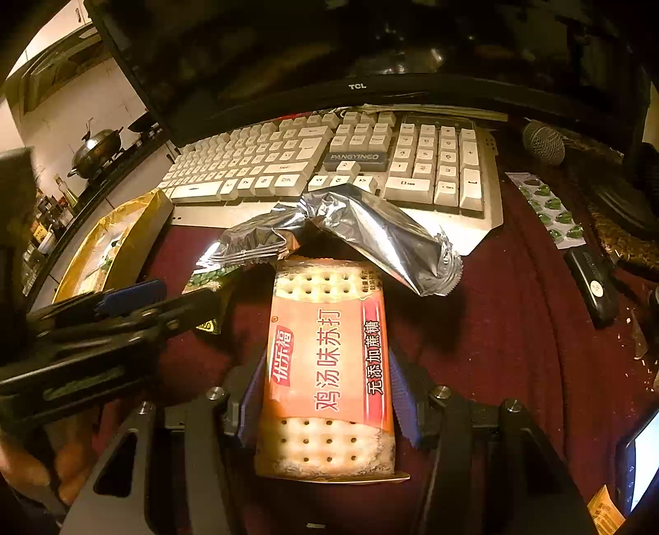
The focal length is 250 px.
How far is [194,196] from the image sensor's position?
0.846 feet

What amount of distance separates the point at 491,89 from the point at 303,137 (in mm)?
210

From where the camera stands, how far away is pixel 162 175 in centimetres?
91.3

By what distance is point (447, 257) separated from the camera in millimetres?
108

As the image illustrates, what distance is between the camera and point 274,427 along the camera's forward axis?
0.087m

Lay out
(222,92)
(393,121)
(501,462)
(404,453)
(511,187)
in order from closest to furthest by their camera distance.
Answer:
(501,462)
(404,453)
(511,187)
(393,121)
(222,92)

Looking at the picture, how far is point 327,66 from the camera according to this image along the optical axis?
205 millimetres

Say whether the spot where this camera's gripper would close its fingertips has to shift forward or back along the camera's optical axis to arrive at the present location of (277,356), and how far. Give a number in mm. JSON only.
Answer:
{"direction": "back", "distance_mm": 24}

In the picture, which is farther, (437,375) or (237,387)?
(437,375)

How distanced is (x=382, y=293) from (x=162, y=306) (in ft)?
0.359

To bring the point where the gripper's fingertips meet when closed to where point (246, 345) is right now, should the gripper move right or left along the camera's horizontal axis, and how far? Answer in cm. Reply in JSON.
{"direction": "left", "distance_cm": 5.3}

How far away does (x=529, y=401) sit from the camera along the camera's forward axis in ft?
0.274

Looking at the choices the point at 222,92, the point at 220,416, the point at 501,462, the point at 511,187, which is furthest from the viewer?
the point at 222,92

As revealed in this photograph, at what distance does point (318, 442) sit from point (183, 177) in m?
0.361

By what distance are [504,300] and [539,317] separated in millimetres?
26

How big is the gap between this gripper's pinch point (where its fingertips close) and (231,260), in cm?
7.6

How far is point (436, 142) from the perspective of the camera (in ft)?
0.601

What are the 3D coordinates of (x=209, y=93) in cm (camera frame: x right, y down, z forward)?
(-17.0, -26.2, 26.0)

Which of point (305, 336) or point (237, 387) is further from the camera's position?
point (305, 336)

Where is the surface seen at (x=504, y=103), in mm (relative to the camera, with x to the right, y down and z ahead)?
(184, -181, 169)

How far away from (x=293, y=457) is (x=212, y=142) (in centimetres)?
38.9

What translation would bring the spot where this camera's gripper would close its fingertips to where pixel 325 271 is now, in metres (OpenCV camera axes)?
(-0.003, -0.039, 0.002)

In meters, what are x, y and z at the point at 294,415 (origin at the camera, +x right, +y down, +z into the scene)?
(-0.014, 0.055, 0.090)

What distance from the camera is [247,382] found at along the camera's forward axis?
83 millimetres

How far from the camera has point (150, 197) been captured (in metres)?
0.281

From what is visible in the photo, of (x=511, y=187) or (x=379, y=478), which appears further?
(x=511, y=187)

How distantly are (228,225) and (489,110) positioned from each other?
30.8cm
